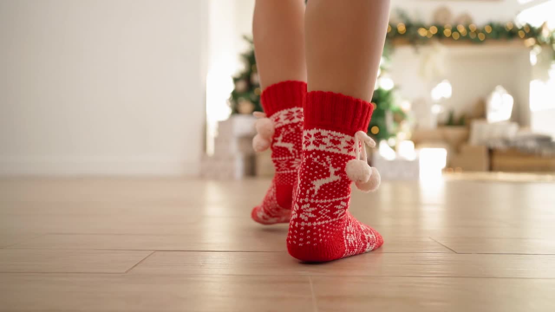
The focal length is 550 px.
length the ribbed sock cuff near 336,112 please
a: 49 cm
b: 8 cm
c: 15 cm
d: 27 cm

b

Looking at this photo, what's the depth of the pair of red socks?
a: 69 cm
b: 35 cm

a

